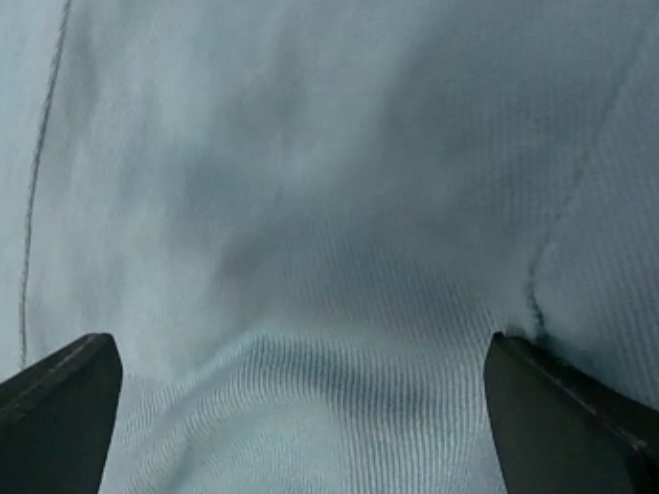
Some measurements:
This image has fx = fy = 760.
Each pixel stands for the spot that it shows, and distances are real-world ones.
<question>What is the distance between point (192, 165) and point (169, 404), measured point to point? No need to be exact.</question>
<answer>2 inches or so.</answer>
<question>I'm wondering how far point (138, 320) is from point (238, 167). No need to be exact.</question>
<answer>They're about 2 inches apart.</answer>
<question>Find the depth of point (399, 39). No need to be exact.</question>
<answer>Point (399, 39) sits about 5 inches away.</answer>
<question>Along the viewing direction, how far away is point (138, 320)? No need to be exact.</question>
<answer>It's about 7 inches away.</answer>
